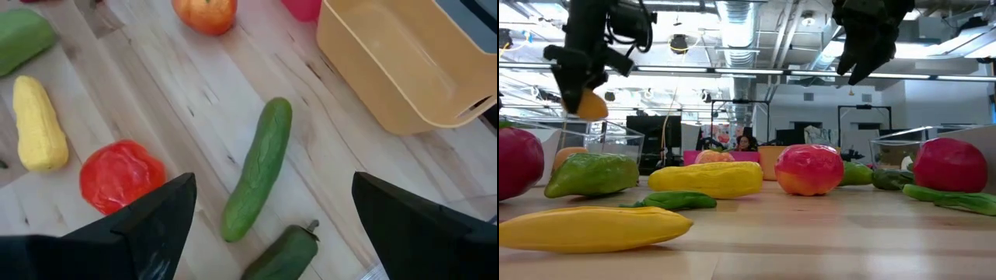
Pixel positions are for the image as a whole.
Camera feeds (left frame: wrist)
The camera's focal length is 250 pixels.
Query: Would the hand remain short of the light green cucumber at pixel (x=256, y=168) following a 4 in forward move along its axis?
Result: Yes.
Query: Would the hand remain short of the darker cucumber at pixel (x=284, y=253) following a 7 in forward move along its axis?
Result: No.
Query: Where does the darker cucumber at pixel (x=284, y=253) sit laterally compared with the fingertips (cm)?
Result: 2.0 cm to the right.
